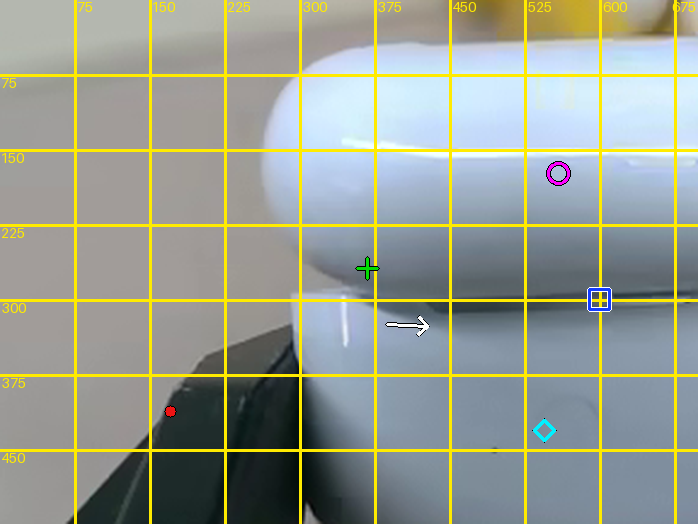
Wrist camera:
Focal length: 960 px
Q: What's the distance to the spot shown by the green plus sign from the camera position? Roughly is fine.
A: about 76 millimeters
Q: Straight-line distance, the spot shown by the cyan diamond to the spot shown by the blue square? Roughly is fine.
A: about 12 millimeters
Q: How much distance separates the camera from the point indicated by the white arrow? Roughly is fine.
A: about 82 millimeters
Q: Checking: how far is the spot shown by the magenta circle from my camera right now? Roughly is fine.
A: about 72 millimeters
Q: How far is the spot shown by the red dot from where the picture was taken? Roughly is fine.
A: about 78 millimeters
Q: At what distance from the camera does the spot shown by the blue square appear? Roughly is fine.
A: about 80 millimeters
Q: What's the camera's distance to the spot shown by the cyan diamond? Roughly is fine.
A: about 81 millimeters
